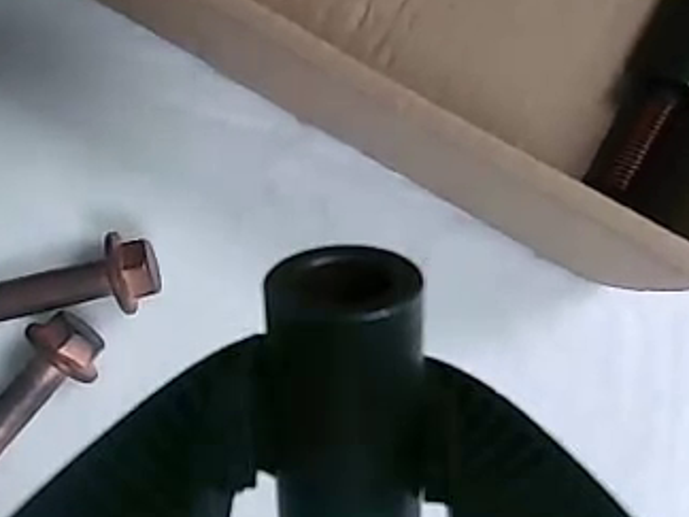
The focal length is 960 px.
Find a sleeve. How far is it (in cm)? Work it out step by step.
Position in the image: (345, 369)
Opposite edges: (278, 407), (422, 403)
Size in pixels = sqrt((422 - 278)^2 + (407 - 403)^2) = 144 px
Actual size ≈ 1.9 cm
Depth = focal length * actual size / size in pixels = 960 * 1.9 / 144 = 12.7 cm
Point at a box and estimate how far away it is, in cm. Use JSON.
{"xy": [317, 88], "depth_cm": 21.5}
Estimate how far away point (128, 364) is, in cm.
24.2
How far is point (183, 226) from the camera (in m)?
0.247
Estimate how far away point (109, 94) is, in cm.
24.7
